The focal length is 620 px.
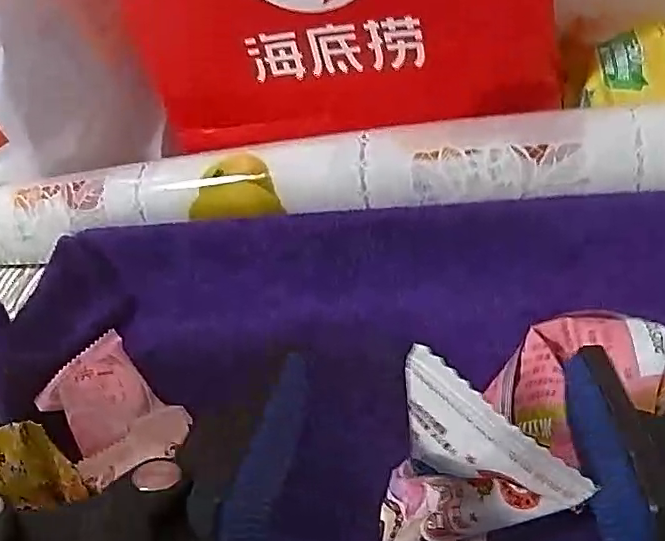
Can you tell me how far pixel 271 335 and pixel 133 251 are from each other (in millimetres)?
97

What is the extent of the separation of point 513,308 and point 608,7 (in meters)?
0.230

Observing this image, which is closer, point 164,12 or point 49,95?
point 164,12

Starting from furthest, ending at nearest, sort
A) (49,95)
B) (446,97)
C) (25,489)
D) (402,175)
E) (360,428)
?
(49,95) → (446,97) → (402,175) → (360,428) → (25,489)

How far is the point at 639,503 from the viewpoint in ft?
0.237

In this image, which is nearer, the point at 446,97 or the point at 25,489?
the point at 25,489

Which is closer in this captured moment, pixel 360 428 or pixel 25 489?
pixel 25 489

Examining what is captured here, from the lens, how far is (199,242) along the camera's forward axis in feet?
1.022

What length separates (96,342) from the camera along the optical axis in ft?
0.976

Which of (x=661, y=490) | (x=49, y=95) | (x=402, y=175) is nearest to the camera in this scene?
(x=661, y=490)

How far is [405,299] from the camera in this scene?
0.279 meters

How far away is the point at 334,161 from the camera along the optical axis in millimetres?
281

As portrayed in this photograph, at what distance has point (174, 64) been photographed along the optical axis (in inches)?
12.88

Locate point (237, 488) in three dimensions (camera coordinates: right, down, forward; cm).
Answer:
(-1.4, 3.1, 8.5)

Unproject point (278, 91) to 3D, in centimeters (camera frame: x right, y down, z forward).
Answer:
(-3.1, -9.5, 32.4)

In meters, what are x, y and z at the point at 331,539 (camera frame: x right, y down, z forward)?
(-0.003, 0.097, 0.209)

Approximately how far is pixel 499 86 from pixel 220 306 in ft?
0.583

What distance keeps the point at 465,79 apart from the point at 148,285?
0.198m

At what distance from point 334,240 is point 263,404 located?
190mm

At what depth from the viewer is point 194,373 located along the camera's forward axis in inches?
11.17

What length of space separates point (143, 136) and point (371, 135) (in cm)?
17.8

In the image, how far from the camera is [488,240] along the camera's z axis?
26.6 centimetres

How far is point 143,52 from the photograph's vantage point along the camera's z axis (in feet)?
1.070
